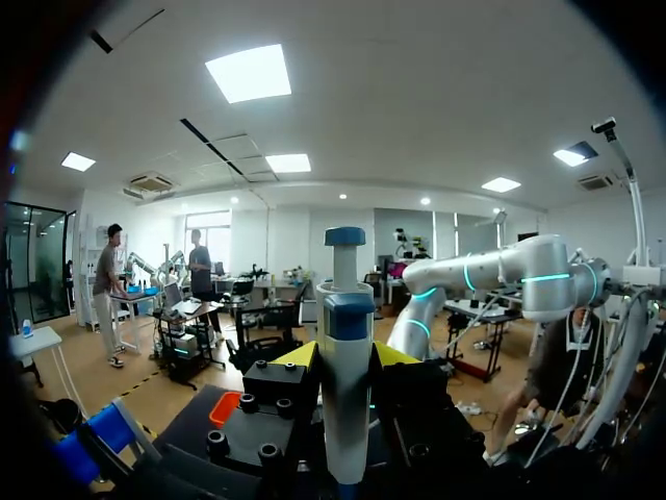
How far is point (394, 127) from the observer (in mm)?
2033

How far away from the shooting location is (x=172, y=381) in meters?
1.486

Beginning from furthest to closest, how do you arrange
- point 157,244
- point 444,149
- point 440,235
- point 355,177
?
1. point 440,235
2. point 157,244
3. point 355,177
4. point 444,149

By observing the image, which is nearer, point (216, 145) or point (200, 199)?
point (216, 145)

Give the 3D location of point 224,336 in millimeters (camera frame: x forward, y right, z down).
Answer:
(2963, -1882, 1192)

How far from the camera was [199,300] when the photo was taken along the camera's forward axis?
83.85 inches

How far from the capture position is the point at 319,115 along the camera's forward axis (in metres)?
1.830

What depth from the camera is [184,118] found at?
1399 millimetres

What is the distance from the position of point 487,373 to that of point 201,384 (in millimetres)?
2907

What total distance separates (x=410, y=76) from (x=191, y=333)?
3.564m

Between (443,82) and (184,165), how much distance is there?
335.9 centimetres

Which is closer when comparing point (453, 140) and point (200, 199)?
point (453, 140)

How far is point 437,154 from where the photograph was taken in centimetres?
255.8

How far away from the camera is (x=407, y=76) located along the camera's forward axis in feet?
3.990

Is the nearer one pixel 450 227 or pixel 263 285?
pixel 263 285

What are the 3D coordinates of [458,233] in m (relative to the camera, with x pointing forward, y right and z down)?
(5.449, 3.117, -0.742)

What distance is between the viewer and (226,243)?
5062 millimetres

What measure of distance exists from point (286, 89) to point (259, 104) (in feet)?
1.257

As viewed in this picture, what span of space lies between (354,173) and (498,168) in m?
2.390

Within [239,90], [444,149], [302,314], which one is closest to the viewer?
[239,90]

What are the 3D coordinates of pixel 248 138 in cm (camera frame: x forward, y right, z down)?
(210.1, -111.2, -142.6)

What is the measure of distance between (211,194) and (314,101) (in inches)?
120.70

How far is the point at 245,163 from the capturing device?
9.060 feet
